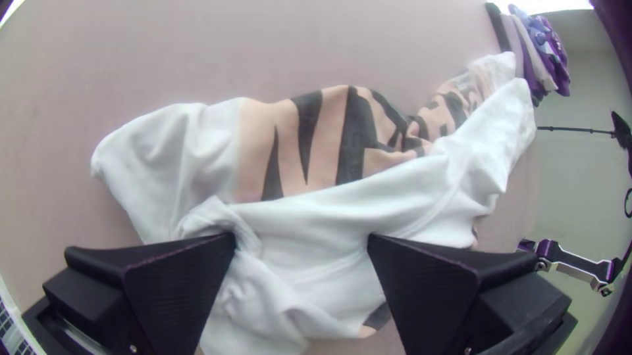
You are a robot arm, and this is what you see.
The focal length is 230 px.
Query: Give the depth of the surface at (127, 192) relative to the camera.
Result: Seen from the camera, the surface at (127, 192) lies at a depth of 81 millimeters.
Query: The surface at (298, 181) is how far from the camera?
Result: Judging by eye, the surface at (298, 181) is 106 millimeters from the camera.
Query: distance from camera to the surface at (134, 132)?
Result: The distance between the lens and the surface at (134, 132) is 82 millimeters.
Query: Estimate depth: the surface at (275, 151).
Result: In this image, the depth of the surface at (275, 151) is roughly 100 millimeters.
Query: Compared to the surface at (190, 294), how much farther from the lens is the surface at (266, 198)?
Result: The camera's distance to the surface at (266, 198) is greater than its distance to the surface at (190, 294) by 34 millimeters.
